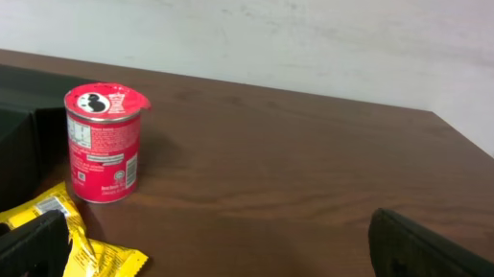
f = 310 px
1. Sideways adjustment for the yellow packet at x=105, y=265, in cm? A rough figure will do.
left by 8cm
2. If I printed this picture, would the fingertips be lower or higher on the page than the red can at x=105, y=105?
lower
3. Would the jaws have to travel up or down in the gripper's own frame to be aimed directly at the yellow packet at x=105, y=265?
down
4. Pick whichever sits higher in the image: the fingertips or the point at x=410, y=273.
the fingertips
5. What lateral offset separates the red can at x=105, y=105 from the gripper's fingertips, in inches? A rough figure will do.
left by 4in
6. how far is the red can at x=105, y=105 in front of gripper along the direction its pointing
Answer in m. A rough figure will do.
around 0.19m
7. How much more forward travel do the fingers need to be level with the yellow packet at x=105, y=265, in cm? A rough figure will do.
around 10cm
